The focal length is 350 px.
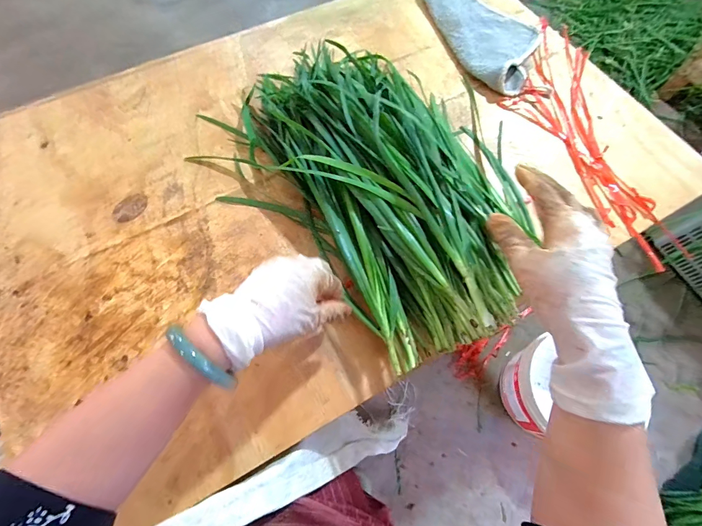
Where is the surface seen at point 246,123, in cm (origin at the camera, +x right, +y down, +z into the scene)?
(-15.0, -19.9, 50.0)

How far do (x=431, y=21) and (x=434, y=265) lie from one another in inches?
19.66

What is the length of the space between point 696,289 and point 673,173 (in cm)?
74.1

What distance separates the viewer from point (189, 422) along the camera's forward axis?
0.355 meters

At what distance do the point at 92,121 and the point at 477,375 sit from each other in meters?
0.929

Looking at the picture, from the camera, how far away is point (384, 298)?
352mm

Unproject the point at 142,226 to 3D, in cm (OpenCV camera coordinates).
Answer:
(-26.7, -4.7, 44.7)

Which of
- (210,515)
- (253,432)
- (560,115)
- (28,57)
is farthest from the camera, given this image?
(28,57)

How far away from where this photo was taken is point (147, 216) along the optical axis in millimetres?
452

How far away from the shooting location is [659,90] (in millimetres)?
1271

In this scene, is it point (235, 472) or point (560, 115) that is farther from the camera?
point (560, 115)

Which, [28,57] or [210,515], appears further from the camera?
[28,57]

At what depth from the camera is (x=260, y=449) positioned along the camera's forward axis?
0.346m

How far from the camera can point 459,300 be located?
33.3 cm

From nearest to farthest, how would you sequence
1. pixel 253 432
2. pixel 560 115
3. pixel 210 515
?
pixel 210 515 < pixel 253 432 < pixel 560 115

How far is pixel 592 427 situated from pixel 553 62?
582 mm

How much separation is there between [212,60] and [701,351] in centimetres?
142.5

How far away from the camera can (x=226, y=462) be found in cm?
34.3

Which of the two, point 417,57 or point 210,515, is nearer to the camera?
point 210,515

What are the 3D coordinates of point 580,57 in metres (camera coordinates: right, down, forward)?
(0.374, -0.336, 0.570)

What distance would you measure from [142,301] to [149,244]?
7.5cm

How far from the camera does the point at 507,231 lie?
27.5 cm

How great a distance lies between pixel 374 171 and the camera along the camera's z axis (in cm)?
38.9
